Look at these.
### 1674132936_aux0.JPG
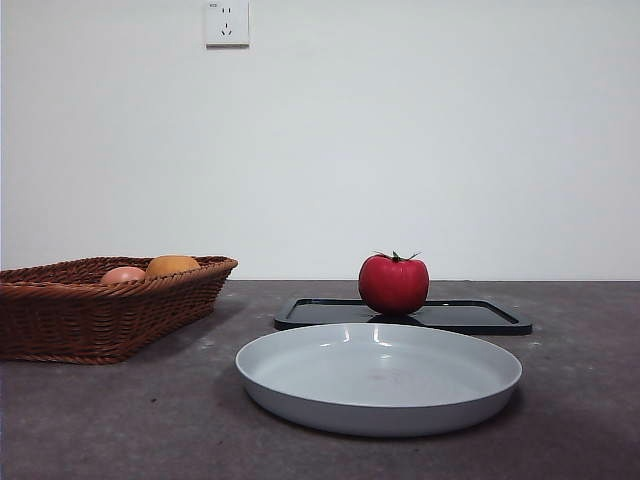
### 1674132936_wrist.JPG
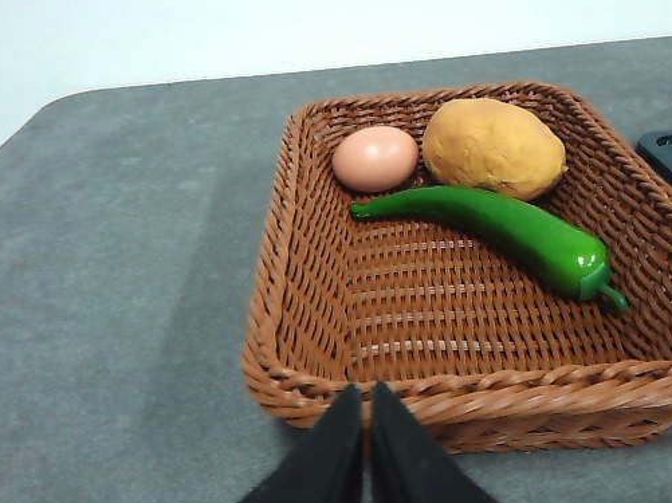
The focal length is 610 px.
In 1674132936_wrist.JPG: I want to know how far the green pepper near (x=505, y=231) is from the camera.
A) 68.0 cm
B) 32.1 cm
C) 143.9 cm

B

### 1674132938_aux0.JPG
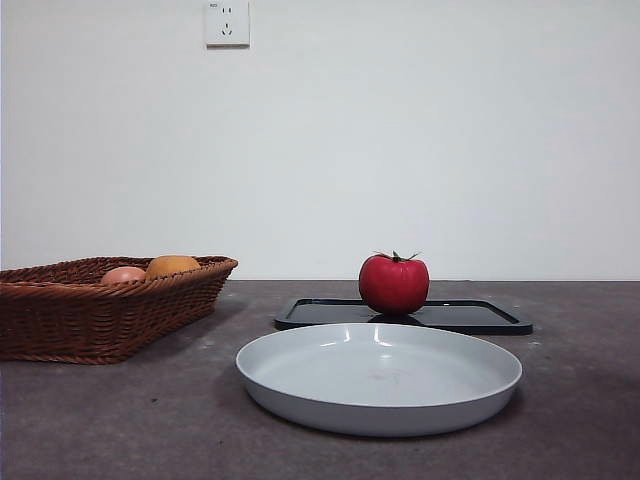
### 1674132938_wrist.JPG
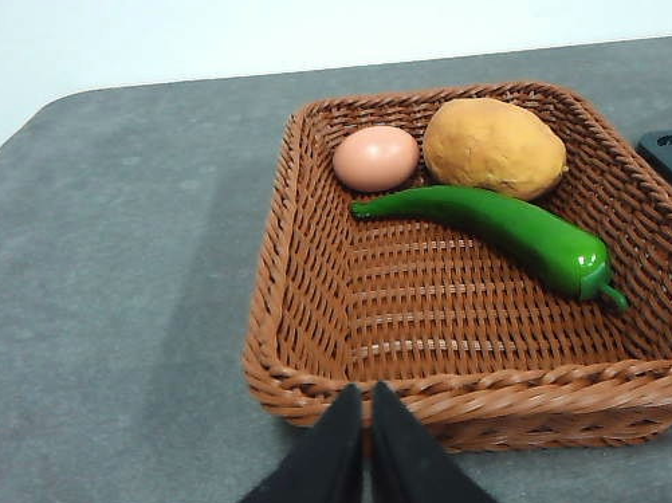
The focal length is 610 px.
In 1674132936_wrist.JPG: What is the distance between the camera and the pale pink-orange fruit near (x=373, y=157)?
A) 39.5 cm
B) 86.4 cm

A

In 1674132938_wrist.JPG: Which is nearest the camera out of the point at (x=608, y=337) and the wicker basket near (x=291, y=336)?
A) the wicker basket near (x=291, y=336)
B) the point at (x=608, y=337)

A

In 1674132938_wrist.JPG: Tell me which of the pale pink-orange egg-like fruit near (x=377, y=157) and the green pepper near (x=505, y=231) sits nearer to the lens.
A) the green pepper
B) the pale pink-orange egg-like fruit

A

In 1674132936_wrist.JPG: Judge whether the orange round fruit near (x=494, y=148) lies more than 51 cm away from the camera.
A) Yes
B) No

B

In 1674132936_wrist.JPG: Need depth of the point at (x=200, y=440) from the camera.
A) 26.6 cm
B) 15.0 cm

A

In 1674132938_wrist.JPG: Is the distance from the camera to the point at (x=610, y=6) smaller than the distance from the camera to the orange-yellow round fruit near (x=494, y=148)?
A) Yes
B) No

B

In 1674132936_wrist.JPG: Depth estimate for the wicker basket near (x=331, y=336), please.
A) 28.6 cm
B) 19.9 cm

A

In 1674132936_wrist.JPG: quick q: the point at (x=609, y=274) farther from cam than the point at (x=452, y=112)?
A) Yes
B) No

B

